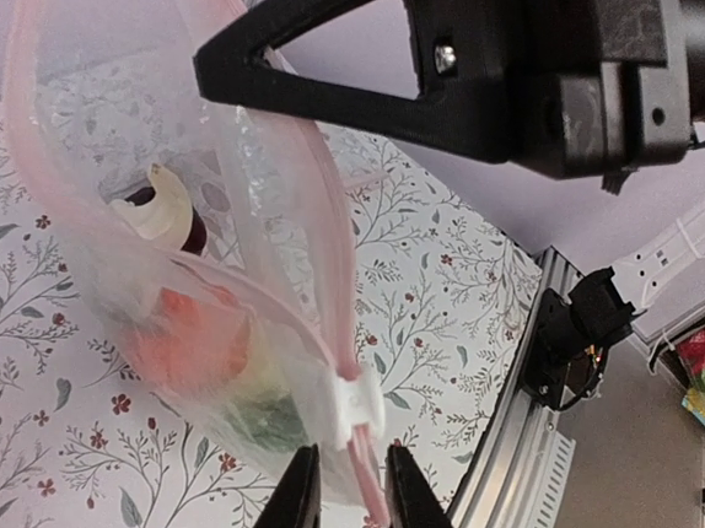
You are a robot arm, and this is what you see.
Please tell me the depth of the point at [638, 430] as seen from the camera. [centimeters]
roughly 51cm
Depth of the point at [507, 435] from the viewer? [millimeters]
roughly 416mm
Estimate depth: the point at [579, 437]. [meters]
roughly 0.45m
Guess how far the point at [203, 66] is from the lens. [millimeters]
roughly 96mm
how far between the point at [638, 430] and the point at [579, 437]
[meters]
roughly 0.16m
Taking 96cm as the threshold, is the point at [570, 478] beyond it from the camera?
no
